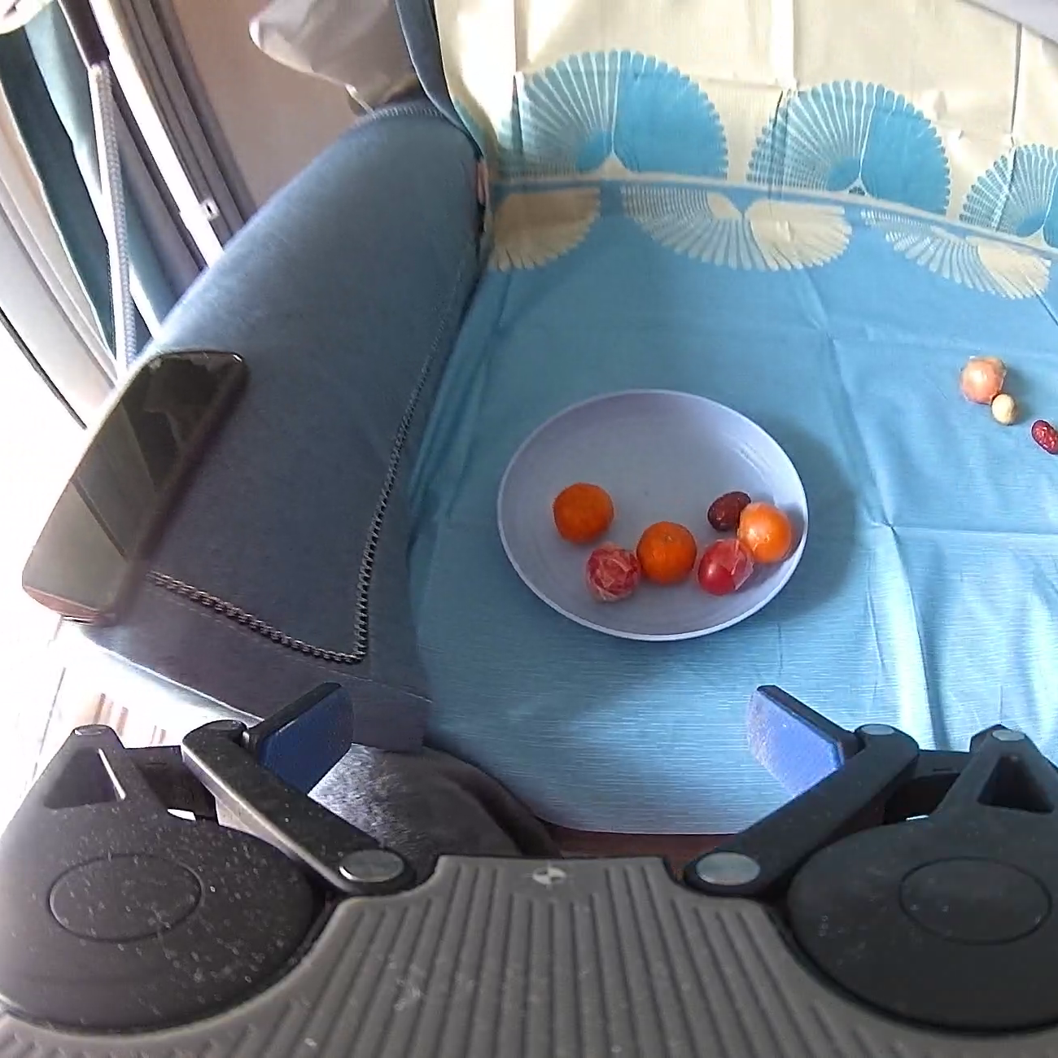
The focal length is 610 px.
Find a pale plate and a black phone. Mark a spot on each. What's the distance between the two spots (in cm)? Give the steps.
Pale plate: at (659, 449), depth ~ 42.0 cm
Black phone: at (103, 523), depth ~ 22.7 cm
Difference in the image plane ~ 29.1 cm
Depth difference = 42.0 - 22.7 = 19.3 cm
Total distance = sqrt(difference in the image plane**2 + depth difference**2) = sqrt(29.1**2 + 19.3**2) = 34.9 cm
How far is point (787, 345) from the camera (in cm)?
48.7
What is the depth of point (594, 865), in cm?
6.1
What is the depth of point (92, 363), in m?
0.82
